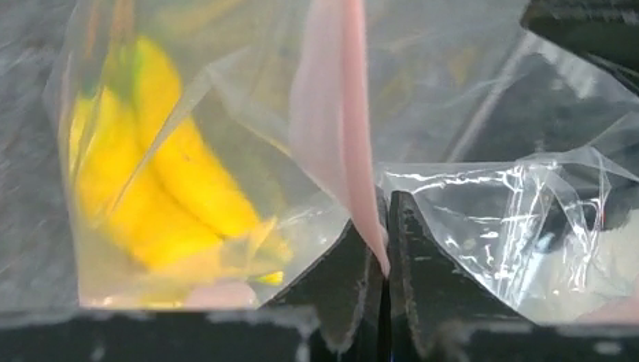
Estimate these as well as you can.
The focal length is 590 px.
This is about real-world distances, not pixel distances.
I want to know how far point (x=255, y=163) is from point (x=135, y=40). 11.0 centimeters
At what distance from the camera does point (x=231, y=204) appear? 36.5 centimeters
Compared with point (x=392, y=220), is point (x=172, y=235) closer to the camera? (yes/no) no
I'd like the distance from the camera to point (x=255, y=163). 35.7 centimeters
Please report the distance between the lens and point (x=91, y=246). 37.3 centimeters
